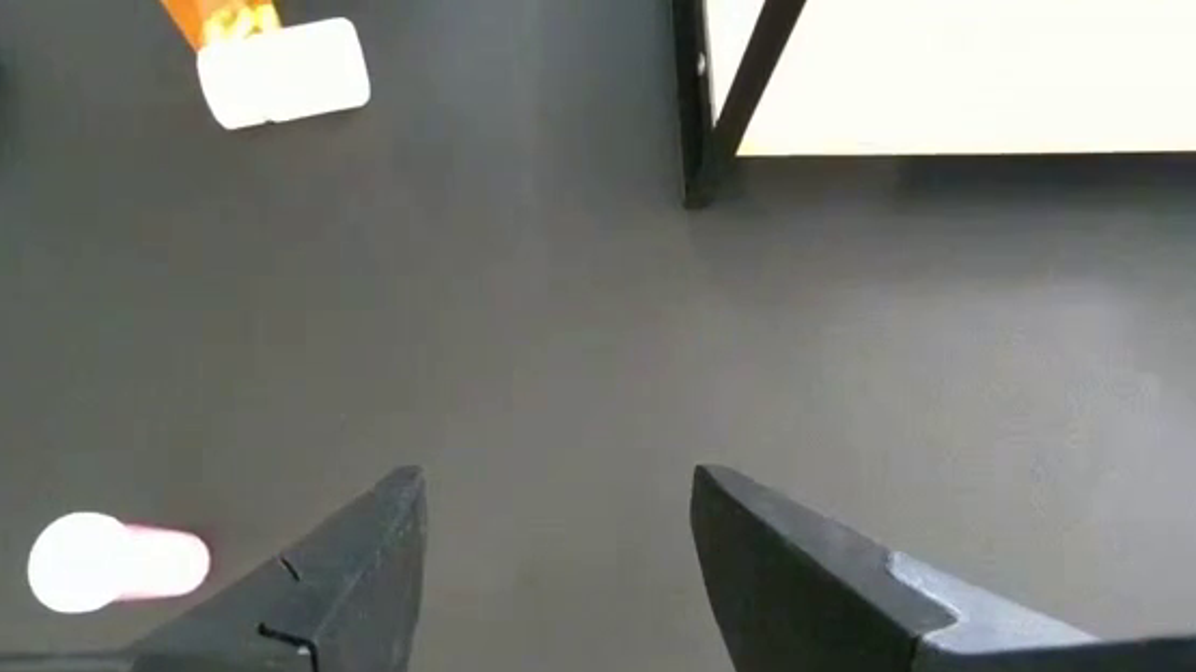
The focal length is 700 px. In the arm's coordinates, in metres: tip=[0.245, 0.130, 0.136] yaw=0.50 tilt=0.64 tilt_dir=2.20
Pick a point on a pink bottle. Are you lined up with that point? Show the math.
Pink bottle: at (115, 565)
Spot straight below the gripper: (579, 544)
Gap right in the image ≈ -0.128 m
Gap up in the image ≈ -0.009 m
Image right, in the arm's axes = (cos(yaw), sin(yaw)) = (cos(0.50), sin(0.50)) = (0.878, 0.479)
Image up, in the arm's axes = (-sin(yaw), cos(yaw)) = (-0.479, 0.878)
Move = gap right · image right + gap up · image up = -0.128 · (0.878, 0.479) + (-0.009) · (-0.479, 0.878) = (-0.108, -0.069) m
Target = tip + move = (0.245, 0.130) + (-0.108, -0.069) = (0.137, 0.061) m
Distance to move = √((-0.108)² + (-0.069)²) = 0.128 m
Lined up (within 0.02 m)? 0.128 ≥ 0.02, so no
